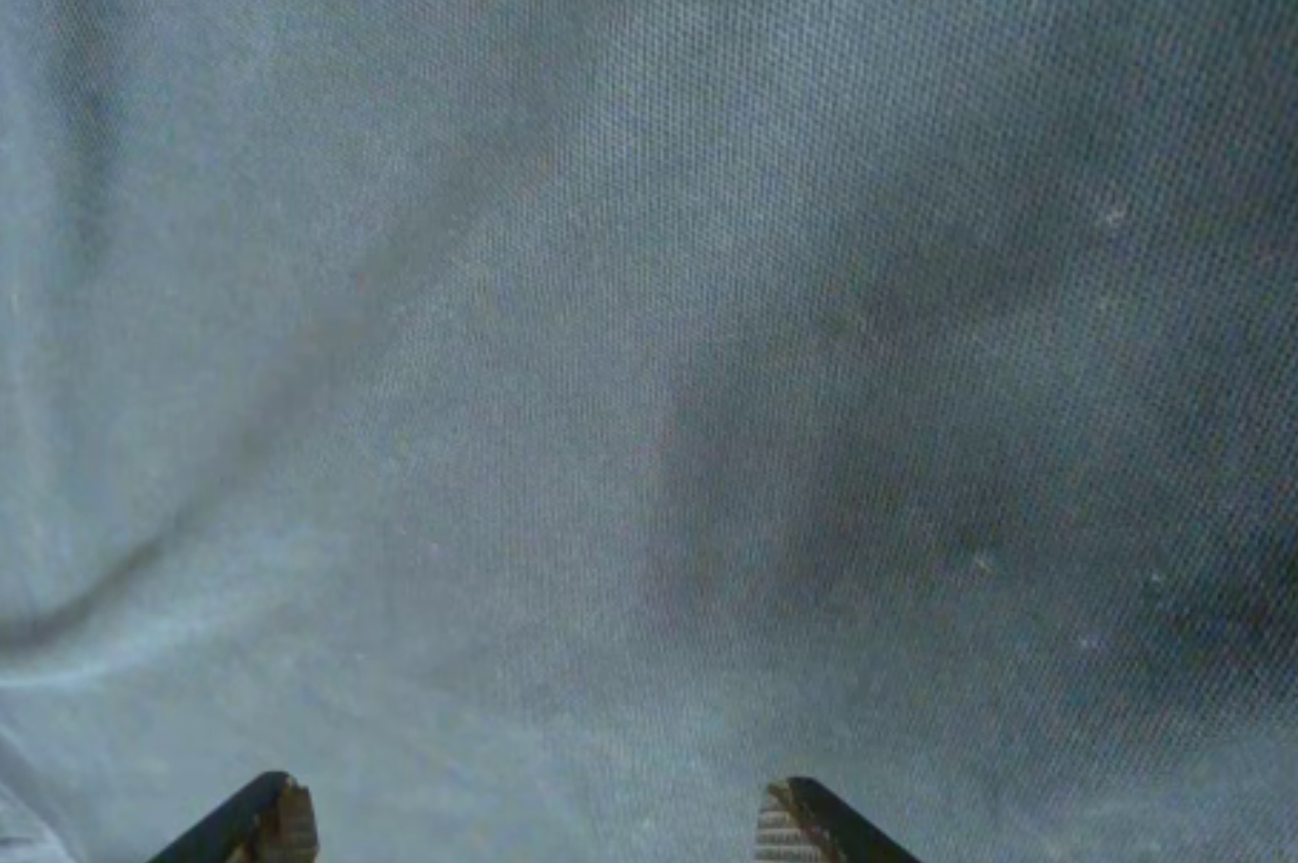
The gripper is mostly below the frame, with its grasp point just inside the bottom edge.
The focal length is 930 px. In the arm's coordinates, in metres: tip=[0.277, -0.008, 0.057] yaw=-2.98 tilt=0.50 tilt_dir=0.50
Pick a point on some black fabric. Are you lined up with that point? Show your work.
Black fabric: at (544, 404)
Spot straight below the gripper: (734, 494)
Error right in the picture ≈ -0.034 m
Error up in the picture ≈ 0.007 m
Picture right, in the arm's axes = (cos(yaw), sin(yaw)) = (cos(-2.98), sin(-2.98)) = (-0.987, -0.161)
Picture up, in the arm's axes = (-sin(yaw), cos(yaw)) = (0.161, -0.987)
Move = error right × picture right + error up × picture up = -0.034 × (-0.987, -0.161) + 0.007 × (0.161, -0.987) = (0.035, -0.001) m
Target = tip + move = (0.277, -0.008) + (0.035, -0.001) = (0.312, -0.009) m
Distance to move = √(0.035² + (-0.001)²) = 0.035 m
Lined up (within 0.02 m)? 0.035 ≥ 0.02, so no
